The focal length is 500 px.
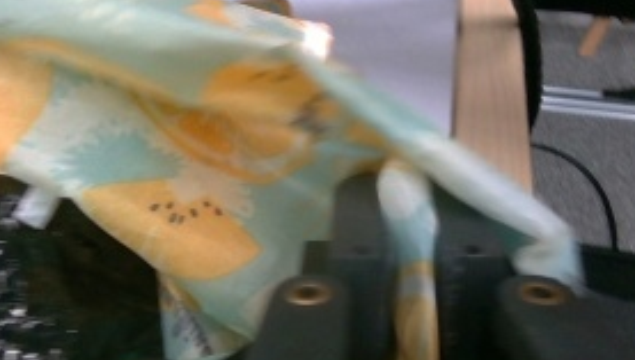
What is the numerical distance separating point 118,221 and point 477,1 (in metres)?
0.217

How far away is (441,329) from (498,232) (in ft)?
0.066

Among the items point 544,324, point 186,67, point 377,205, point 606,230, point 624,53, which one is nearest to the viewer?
point 544,324

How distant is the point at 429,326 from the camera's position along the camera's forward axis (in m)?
0.078

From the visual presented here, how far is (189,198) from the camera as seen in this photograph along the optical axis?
12.3 centimetres

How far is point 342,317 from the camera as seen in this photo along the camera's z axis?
6.5 centimetres

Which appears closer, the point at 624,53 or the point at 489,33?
the point at 489,33

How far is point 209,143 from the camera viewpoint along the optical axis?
4.97 inches

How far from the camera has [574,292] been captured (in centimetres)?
6.8

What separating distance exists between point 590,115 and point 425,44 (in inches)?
45.02

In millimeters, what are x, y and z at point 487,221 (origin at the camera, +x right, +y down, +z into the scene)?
(30, 7, 85)

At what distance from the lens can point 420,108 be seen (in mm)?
192

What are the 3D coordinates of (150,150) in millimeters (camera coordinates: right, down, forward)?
(-43, -8, 131)

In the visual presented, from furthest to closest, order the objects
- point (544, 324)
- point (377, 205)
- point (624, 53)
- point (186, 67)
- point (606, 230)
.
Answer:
point (624, 53) > point (606, 230) > point (186, 67) > point (377, 205) > point (544, 324)

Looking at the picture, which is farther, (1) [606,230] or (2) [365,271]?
(1) [606,230]

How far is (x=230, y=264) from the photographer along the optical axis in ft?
0.364

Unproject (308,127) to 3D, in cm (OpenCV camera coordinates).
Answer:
(-0.2, -1.1, 10.8)

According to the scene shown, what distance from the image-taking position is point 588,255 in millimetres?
338

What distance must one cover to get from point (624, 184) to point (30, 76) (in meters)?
1.172

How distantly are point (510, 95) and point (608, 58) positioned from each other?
1.335 metres

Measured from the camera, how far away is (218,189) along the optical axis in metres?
0.124

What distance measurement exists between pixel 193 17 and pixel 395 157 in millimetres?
57

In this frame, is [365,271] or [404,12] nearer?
[365,271]
